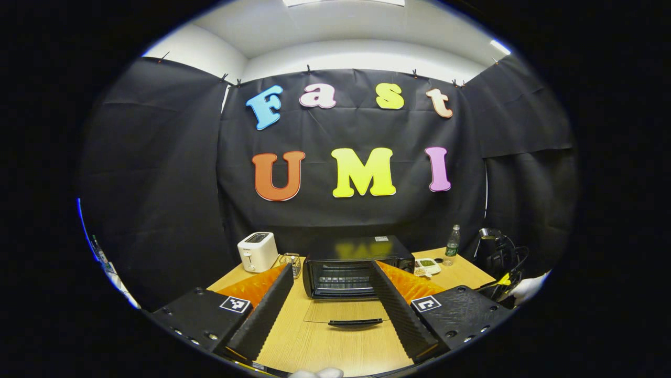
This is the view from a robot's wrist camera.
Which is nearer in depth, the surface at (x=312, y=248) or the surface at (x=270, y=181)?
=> The surface at (x=312, y=248), it seems.
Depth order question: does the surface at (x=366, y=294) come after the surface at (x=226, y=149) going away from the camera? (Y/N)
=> N
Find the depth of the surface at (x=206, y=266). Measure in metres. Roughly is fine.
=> Maybe 0.63m.
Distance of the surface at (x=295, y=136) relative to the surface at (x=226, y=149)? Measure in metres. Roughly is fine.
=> Straight line: 0.41m.
